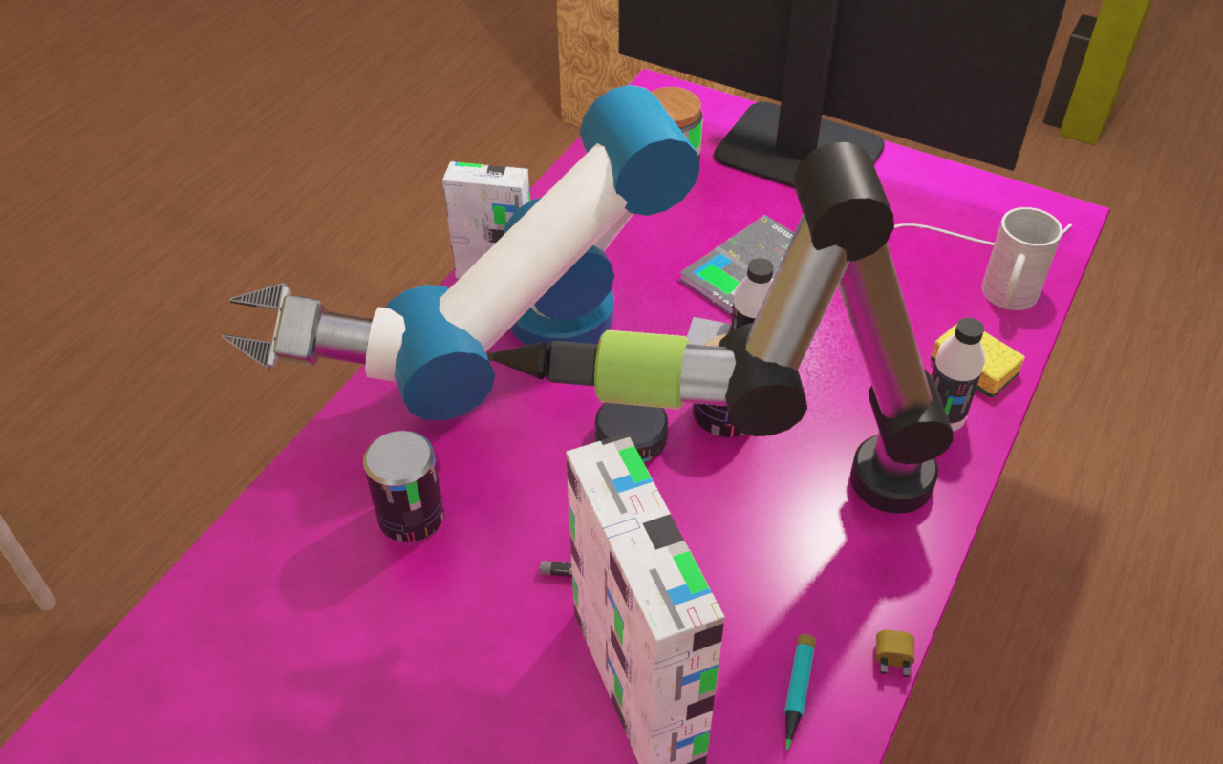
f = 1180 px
* **dist the spot at pixel x=796, y=129 to the bottle seen at x=959, y=370:** 0.53 metres
* **est. distance the box seen at x=481, y=207 to the plug seen at x=894, y=650:** 0.73 metres
* **the box seen at x=481, y=207 vs the battery seen at x=556, y=568 nearer camera:** The battery
* **extra depth of the spot at pixel x=133, y=189 over the bottle seen at x=959, y=370:** 1.50 metres
* **depth reading for the plug seen at x=894, y=650:** 1.17 metres
* **farther target (the spot at pixel x=427, y=489, the spot at pixel x=796, y=129):** The spot at pixel x=796, y=129
* **the spot at pixel x=1148, y=445 depth from viewpoint:** 2.28 metres
* **depth to the spot at pixel x=977, y=415:** 1.41 metres
